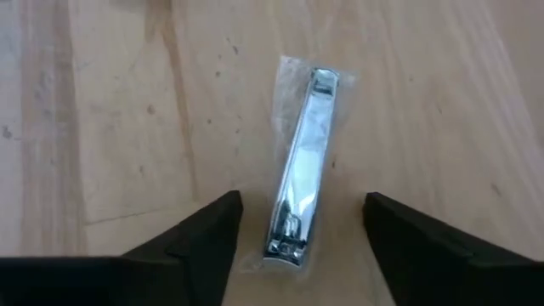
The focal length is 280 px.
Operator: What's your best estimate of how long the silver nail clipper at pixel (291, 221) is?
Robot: 6cm
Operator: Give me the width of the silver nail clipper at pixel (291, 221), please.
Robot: 1cm
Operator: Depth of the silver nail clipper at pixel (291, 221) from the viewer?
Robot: 8cm
